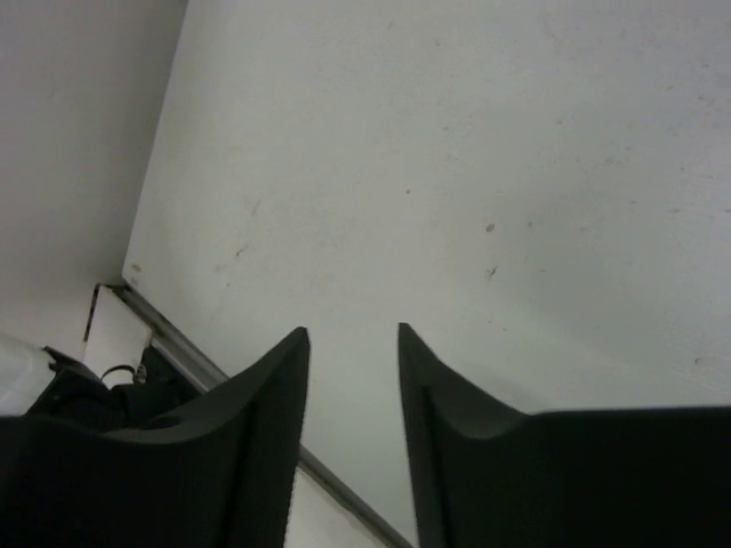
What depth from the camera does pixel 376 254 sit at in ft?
1.080

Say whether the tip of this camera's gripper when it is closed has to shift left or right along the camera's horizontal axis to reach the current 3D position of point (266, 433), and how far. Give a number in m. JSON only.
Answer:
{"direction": "left", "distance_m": 0.019}

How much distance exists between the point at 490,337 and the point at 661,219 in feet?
0.349

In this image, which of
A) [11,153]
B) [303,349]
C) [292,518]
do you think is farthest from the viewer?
[11,153]

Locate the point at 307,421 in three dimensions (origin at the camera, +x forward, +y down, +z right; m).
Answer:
(0.359, 0.115, -0.048)

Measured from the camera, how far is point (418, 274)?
0.303 meters

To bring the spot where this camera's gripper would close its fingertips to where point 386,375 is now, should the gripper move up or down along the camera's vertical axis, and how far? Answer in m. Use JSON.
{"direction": "down", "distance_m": 0.048}

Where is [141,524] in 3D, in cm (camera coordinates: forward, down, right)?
(5.5, 3.1, -2.8)

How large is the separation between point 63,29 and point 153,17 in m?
0.123

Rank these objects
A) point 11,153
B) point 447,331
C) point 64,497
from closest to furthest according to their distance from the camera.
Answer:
point 64,497 → point 447,331 → point 11,153

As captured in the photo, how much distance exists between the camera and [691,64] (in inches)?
8.34

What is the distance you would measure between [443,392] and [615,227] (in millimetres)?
181

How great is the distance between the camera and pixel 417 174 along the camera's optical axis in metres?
0.312

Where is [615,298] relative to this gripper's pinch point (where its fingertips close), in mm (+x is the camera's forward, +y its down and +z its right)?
(74, -9, 129)

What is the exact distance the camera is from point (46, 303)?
0.645 m

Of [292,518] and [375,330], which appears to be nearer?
[375,330]

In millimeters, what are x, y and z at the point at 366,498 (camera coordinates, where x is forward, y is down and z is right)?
(314, 155, -1)

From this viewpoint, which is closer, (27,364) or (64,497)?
(64,497)

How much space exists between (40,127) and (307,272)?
478 mm

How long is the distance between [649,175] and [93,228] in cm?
70.8

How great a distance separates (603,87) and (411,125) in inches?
4.95

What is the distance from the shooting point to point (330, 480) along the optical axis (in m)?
0.339

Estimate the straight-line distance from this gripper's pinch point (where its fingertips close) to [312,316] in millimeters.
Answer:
222

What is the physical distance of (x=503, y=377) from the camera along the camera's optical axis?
25.7 centimetres

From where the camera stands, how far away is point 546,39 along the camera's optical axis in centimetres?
26.0

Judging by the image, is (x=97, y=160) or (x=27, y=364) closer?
(x=27, y=364)

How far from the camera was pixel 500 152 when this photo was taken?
272 mm
